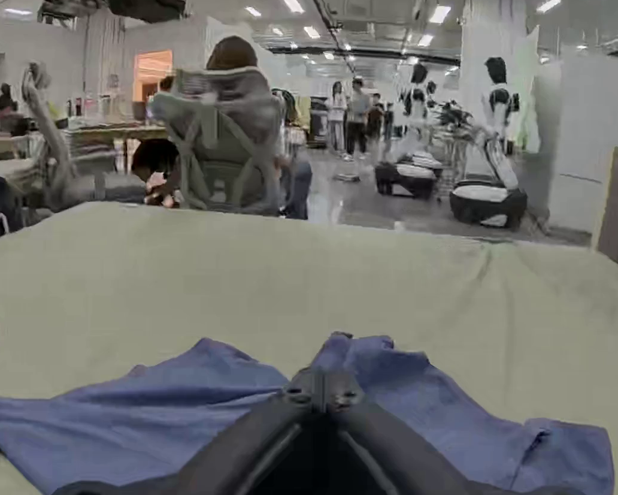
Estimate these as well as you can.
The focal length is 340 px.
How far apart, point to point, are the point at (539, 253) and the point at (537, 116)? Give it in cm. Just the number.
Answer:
286.5
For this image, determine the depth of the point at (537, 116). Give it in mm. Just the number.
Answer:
2821
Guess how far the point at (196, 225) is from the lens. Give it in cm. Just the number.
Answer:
102.6
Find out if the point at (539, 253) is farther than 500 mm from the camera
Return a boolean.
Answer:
true
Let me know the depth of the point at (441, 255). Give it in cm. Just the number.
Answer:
87.2
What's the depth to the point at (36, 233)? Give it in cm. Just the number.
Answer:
87.5
